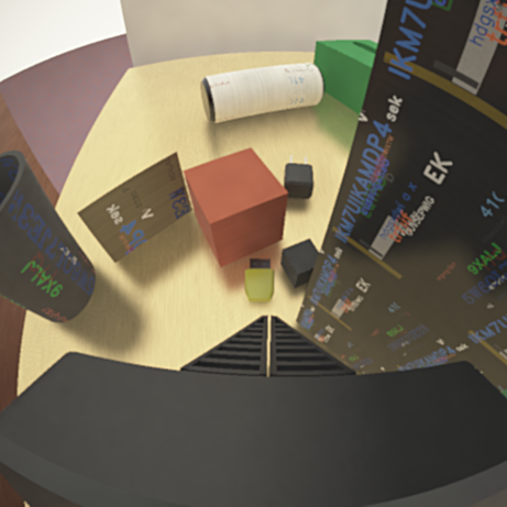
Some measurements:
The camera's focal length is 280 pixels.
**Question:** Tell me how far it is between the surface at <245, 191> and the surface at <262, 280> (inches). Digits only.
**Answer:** 2

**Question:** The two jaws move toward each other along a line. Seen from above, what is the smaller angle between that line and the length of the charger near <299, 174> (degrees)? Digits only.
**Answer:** 88

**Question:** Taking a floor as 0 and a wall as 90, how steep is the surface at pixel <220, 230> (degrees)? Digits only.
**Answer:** 90

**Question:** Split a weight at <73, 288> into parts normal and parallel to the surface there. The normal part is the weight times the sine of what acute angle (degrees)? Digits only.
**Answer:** 4

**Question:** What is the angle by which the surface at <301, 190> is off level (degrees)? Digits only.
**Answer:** 89

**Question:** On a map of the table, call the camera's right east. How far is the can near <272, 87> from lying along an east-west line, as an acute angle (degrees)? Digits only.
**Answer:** 21

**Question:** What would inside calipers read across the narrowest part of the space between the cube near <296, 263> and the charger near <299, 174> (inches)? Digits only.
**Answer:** 2

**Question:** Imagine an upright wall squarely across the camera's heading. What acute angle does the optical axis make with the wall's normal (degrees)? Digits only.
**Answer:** 59

